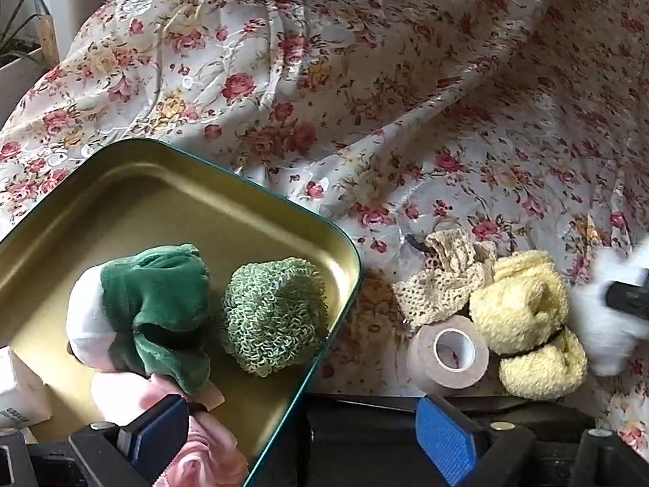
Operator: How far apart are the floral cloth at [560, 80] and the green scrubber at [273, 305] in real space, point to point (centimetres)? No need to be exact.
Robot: They're about 54 centimetres apart.
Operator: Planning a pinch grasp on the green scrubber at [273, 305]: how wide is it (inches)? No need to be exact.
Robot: My estimate is 2 inches.
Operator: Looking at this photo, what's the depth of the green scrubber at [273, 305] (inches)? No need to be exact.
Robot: Its depth is about 9 inches.
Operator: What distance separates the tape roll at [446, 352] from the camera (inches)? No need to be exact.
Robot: 11 inches from the camera.
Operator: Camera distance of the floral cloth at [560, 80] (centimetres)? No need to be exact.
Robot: The camera is 48 centimetres from the floral cloth at [560, 80].
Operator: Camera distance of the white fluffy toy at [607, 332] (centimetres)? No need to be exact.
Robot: It's about 24 centimetres away.
